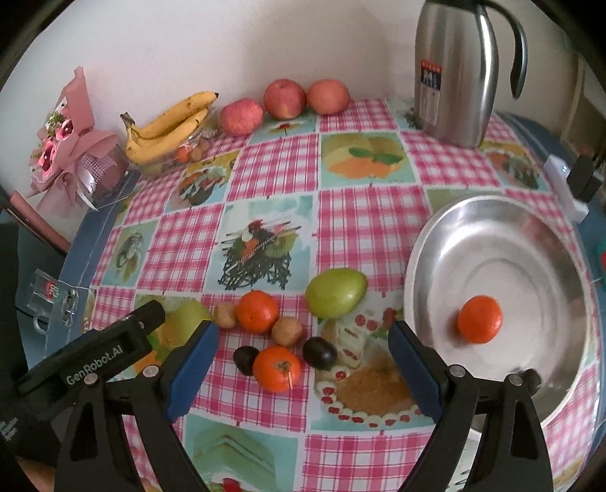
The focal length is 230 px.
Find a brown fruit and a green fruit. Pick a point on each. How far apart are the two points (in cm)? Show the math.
Brown fruit: at (286, 331), depth ≈ 17.7 cm
Green fruit: at (336, 292), depth ≈ 17.0 cm
Difference across the image ≈ 4.9 cm
Depth difference = 17.7 - 17.0 = 0.7 cm
Total distance = √(difference across the image² + depth difference²) = √(4.9² + 0.7²) = 4.9 cm
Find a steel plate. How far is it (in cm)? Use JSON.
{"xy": [435, 242], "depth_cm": 18.2}
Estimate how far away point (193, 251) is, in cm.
26.7
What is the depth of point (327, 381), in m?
0.171
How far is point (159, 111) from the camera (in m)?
0.364
